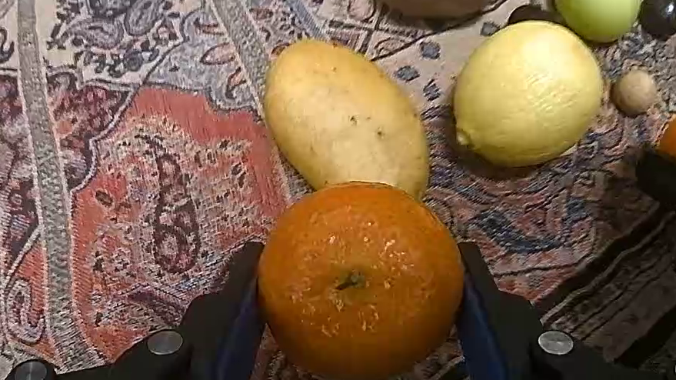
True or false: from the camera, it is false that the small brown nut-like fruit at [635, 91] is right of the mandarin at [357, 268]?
False.
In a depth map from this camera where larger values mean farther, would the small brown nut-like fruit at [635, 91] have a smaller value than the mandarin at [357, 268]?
No.
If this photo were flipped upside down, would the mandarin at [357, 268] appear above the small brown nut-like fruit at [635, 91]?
Yes.
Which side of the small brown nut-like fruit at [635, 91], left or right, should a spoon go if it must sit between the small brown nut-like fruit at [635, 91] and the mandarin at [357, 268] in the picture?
Left.
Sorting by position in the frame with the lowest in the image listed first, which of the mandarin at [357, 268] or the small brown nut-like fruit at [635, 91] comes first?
The mandarin.
